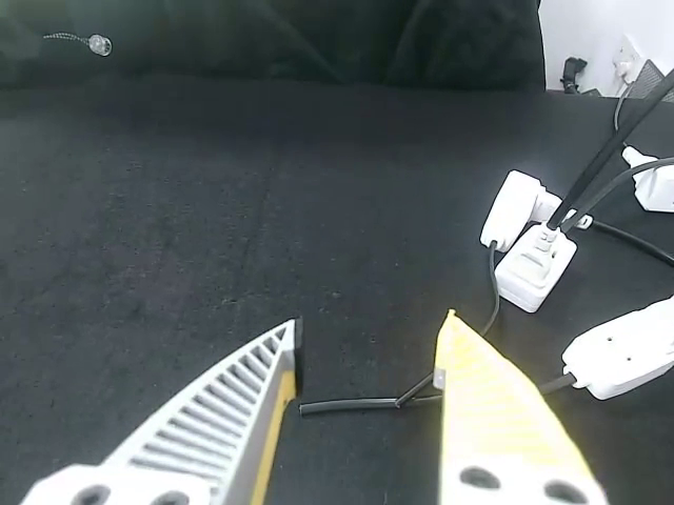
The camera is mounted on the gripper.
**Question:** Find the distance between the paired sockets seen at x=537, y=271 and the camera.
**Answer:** Close to 0.255 m.

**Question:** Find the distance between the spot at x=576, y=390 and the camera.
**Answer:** Close to 0.238 m.

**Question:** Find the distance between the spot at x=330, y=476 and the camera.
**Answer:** Close to 0.208 m.

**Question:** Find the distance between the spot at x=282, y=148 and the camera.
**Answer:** Close to 0.363 m.

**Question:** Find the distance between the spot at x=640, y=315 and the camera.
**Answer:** Close to 0.242 m.

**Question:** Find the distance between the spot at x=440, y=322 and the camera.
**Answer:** Close to 0.262 m.

